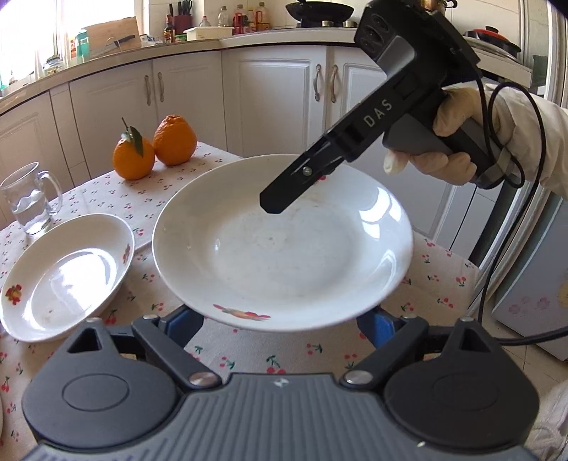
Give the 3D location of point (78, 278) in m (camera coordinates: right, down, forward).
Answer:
(-0.221, 0.044, 0.223)

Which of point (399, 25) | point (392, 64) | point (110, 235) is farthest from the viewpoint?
point (110, 235)

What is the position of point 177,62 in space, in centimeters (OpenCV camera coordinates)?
(-47.4, -80.1, 94.5)

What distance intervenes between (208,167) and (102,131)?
2.722 ft

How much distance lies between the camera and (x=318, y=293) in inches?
6.13

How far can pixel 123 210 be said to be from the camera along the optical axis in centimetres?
33.0

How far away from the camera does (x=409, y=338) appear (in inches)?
3.02

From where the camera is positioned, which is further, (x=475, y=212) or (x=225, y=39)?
(x=225, y=39)

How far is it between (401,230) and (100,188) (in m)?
0.467

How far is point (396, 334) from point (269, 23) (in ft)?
6.095

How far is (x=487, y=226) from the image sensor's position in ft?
2.176

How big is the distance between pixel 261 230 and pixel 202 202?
51 mm

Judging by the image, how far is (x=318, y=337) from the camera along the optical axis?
0.191 meters

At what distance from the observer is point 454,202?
0.721 meters

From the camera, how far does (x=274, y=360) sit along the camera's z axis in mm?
176

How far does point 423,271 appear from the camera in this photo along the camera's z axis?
0.245m

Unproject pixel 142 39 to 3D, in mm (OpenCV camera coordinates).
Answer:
(-809, -1155, 1046)

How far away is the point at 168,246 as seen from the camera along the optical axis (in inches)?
6.00

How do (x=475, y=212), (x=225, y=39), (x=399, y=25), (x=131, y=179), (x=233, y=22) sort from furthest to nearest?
(x=233, y=22)
(x=225, y=39)
(x=475, y=212)
(x=131, y=179)
(x=399, y=25)

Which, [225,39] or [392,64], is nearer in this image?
[392,64]

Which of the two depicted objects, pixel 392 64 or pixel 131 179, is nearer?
pixel 392 64

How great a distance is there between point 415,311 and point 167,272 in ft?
0.653

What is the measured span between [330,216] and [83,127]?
1.113 m
